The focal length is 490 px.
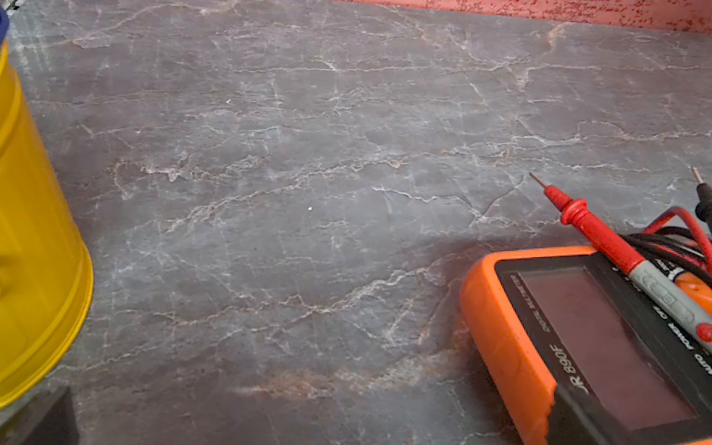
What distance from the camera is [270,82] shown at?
12.41 inches

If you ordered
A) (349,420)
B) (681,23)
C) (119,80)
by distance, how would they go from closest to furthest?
(349,420) → (119,80) → (681,23)

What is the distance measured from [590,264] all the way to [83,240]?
0.223 meters

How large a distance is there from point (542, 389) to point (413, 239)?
0.333 ft

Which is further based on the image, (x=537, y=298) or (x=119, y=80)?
(x=119, y=80)

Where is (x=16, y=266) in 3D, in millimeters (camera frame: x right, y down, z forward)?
(-109, 13, 151)

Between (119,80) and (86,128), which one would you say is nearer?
(86,128)

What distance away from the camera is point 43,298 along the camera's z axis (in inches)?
6.75

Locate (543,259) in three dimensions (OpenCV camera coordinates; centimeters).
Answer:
(7.3, 1.2, 20.7)

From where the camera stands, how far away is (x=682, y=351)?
0.188 meters

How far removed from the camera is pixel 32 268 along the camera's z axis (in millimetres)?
160

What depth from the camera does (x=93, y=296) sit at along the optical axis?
0.212 m

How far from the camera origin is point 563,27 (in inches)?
16.01

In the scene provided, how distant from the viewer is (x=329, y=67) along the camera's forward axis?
0.334 metres

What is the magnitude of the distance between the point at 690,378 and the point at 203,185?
215 mm

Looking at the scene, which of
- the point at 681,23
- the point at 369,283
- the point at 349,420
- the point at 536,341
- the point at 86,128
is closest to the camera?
the point at 536,341

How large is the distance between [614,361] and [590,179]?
147 mm

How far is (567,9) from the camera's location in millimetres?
440

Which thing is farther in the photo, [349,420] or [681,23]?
[681,23]

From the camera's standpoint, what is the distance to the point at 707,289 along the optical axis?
20.4 centimetres

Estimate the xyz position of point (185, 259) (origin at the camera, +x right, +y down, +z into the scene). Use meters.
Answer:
(-0.081, 0.015, 0.230)

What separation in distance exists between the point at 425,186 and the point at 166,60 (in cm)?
19.2

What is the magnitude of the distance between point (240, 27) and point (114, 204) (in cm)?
17.3
